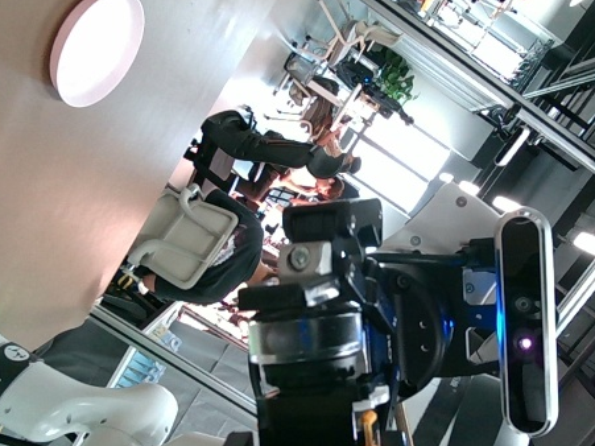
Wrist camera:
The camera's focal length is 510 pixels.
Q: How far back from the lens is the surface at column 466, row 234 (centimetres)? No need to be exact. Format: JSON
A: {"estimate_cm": 27}
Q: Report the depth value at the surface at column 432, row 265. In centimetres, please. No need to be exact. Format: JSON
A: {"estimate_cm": 25}
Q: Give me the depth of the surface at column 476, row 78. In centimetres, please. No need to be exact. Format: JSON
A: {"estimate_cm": 111}
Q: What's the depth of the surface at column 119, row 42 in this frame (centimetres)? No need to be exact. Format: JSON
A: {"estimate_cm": 83}
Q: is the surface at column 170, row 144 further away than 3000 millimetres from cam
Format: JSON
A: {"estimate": false}
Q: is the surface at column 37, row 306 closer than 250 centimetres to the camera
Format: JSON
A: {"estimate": true}
